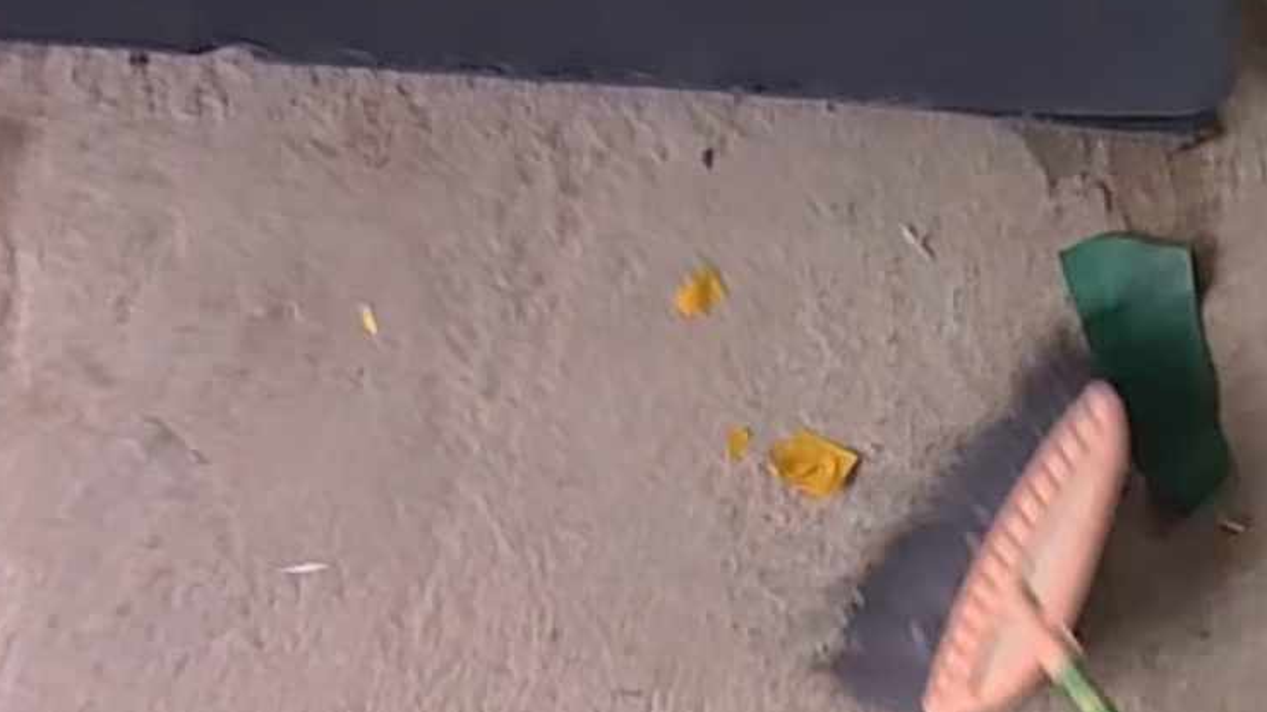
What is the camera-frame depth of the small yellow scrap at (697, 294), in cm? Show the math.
Opposite edges: (674, 294), (726, 294)
Actual span across the line of sight ≈ 3.7 cm
Span in the image = 726 - 674 = 52 px
Focal length ≈ 1310 px
Distance from the camera = focal length * actual span / span in the image = 1310 * 3.7 / 52 = 93.2 cm
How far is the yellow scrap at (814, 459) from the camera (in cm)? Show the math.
Opposite edges: (771, 447), (849, 481)
Actual span across the line of sight ≈ 5.8 cm
Span in the image = sqrt((849 - 771)^2 + (481 - 447)^2) = 85 px
Distance from the camera = focal length * actual span / span in the image = 1310 * 5.8 / 85 = 89.4 cm
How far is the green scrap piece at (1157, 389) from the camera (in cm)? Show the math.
Opposite edges: (1111, 231), (1191, 511)
Actual span across the line of sight ≈ 19.7 cm
Span in the image = sqrt((1191 - 1111)^2 + (511 - 231)^2) = 291 px
Distance from the camera = focal length * actual span / span in the image = 1310 * 19.7 / 291 = 88.7 cm
